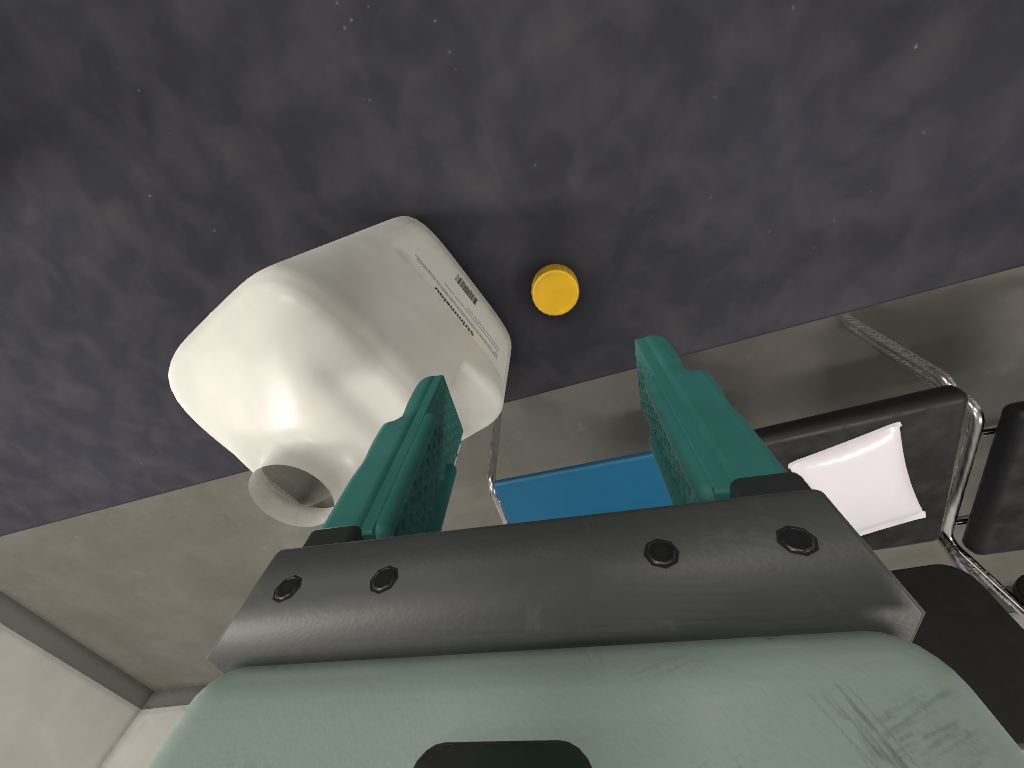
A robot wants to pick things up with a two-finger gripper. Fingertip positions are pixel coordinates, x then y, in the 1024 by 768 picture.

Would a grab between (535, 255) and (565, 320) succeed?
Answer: Yes

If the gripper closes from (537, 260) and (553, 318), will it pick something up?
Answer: Yes

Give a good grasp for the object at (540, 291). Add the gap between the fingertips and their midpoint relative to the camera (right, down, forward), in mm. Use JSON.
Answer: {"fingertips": [[531, 268], [576, 307]], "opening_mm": 62, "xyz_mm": [43, -98, 401]}

